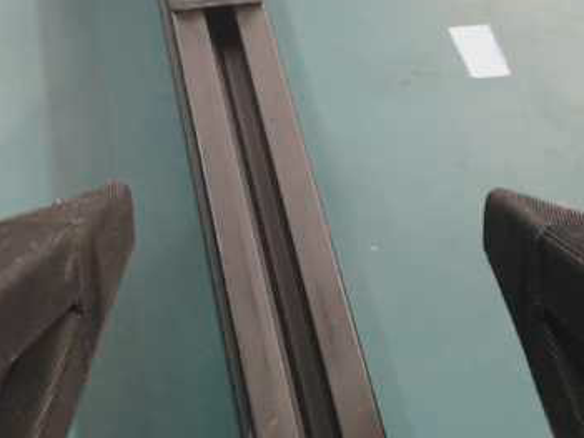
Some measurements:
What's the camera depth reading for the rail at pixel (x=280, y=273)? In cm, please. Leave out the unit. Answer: 17.2
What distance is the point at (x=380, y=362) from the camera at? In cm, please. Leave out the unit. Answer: 20.7
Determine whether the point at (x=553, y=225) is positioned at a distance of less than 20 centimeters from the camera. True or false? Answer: True
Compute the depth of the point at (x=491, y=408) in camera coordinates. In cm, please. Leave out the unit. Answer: 20.3
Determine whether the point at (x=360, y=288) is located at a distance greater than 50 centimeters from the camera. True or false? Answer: False
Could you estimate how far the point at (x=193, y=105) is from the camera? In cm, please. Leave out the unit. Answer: 19.1
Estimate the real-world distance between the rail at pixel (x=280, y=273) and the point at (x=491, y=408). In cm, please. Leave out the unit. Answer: 5.7
